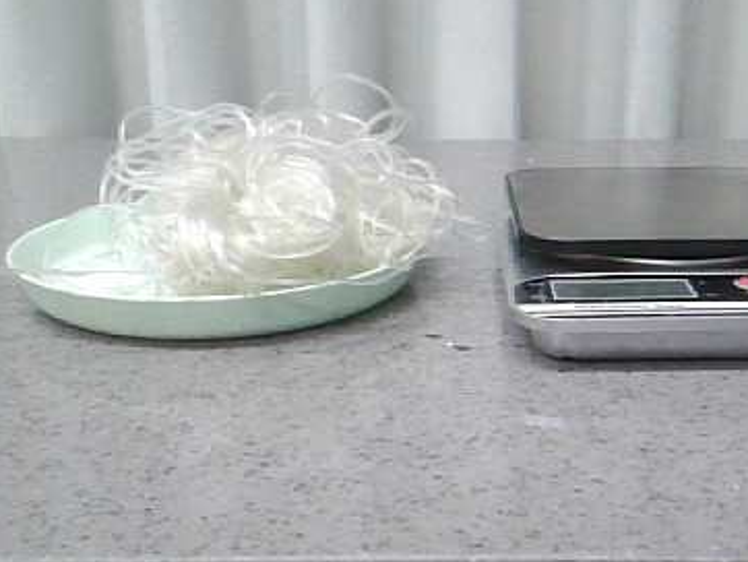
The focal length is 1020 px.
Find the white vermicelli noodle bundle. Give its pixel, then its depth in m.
(317, 184), 0.396 m
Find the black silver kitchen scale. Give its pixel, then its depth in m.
(614, 263), 0.420 m
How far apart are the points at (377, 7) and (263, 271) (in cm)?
56.4
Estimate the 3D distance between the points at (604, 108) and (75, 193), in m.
0.47
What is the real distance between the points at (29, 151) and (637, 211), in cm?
51.1
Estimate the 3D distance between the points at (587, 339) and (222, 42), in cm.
61.6
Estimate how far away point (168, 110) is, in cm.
83.7
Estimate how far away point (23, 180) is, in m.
0.86
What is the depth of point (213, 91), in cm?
85.0
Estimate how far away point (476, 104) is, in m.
0.84
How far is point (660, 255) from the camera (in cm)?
40.7
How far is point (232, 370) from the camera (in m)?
0.39
